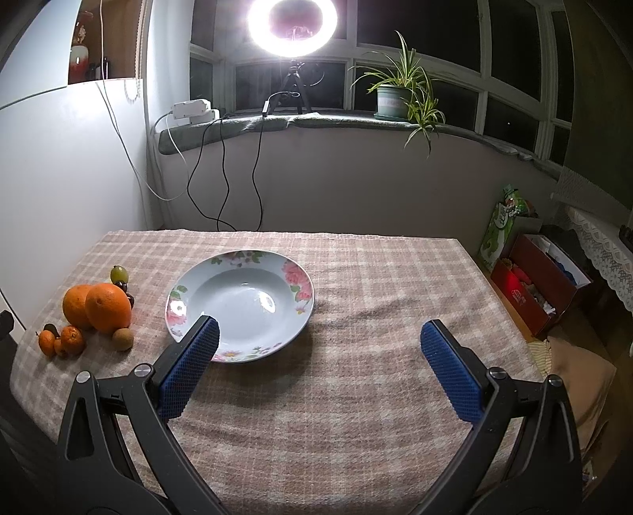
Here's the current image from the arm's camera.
### How far from the flowered plate at (241, 305) is the point at (378, 338) in cm? Digits only.
17.0

### What depth would a depth sensor at the camera report for the potted plant at (395, 99) in cm? Digits only.
58.2

### Would the brown kiwi at (122, 339) be more than 8.1cm from the camera in this shot?
Yes

### Depth of the point at (176, 337) from the viewer in cm? Digits only.
20.6

### the depth at the flowered plate at (241, 305) in cm? Digits only.
28.9

